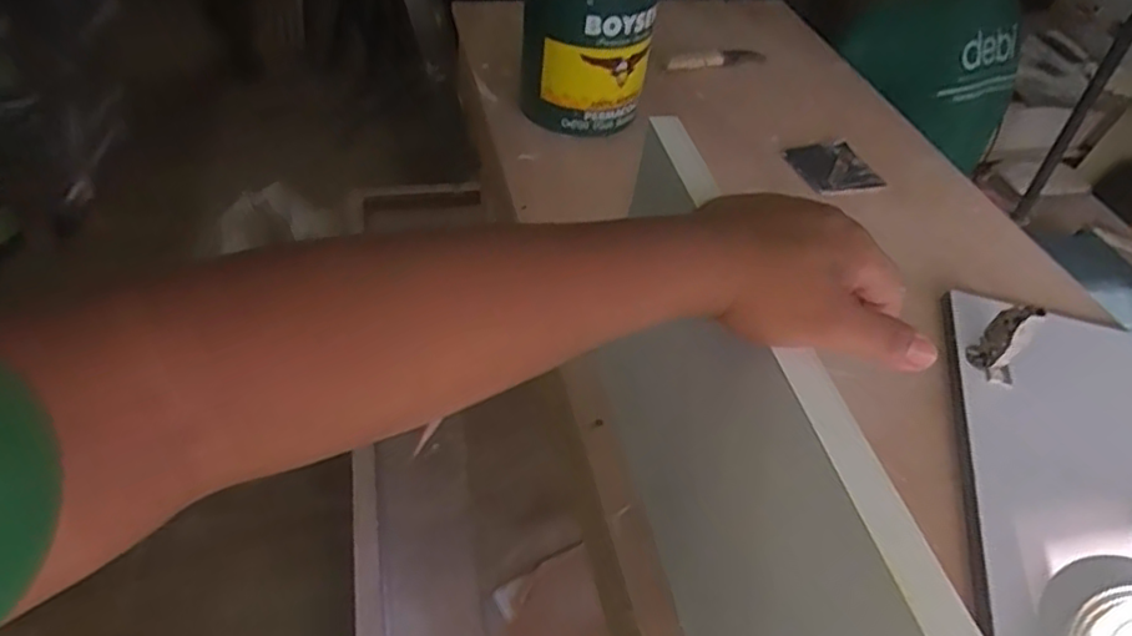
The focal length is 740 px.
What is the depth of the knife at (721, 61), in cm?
113.0
